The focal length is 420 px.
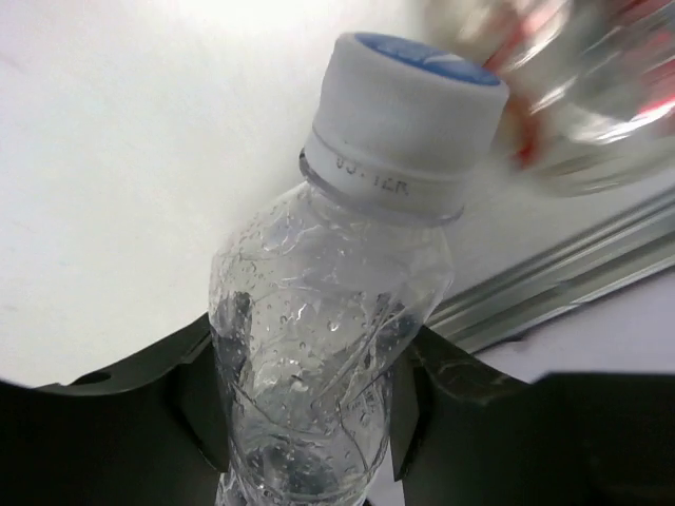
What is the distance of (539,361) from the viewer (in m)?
0.235

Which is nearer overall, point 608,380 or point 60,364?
point 608,380

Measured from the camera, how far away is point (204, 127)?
0.180m

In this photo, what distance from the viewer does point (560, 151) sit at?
17.6 centimetres

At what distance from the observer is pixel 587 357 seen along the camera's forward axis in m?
0.231

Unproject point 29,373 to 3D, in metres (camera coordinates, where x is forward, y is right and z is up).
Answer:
(0.273, -0.201, -0.078)

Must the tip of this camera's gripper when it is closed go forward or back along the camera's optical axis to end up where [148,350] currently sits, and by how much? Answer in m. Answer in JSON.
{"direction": "back", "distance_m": 0.056}

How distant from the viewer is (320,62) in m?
0.164

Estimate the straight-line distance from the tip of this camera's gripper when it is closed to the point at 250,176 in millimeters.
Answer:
75

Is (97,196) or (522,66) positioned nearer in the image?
(522,66)

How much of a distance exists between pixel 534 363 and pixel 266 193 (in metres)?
0.177

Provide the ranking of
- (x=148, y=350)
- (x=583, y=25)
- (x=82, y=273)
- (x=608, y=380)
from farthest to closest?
(x=82, y=273) > (x=583, y=25) > (x=148, y=350) > (x=608, y=380)

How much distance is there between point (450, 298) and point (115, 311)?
191 millimetres

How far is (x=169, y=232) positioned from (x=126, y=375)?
14.6 cm

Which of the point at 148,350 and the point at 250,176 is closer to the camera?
the point at 148,350

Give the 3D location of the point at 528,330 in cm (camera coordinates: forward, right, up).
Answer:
(22.5, 10.9, -4.0)

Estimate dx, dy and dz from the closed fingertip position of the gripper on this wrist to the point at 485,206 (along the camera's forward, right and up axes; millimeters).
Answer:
(43, 78, 40)

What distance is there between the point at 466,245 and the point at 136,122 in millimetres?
163

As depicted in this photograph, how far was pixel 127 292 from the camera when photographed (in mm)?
232

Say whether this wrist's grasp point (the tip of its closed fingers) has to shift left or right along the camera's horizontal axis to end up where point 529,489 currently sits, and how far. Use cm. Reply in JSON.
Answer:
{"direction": "right", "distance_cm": 2.6}

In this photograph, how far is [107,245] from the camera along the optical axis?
216mm

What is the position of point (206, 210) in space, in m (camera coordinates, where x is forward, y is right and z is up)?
(0.202, -0.060, 0.023)

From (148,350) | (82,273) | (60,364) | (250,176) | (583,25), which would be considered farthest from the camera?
(60,364)

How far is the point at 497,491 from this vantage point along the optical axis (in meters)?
0.049

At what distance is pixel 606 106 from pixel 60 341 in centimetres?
31.5

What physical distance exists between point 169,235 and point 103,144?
51 millimetres

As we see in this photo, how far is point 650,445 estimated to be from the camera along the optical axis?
30 mm
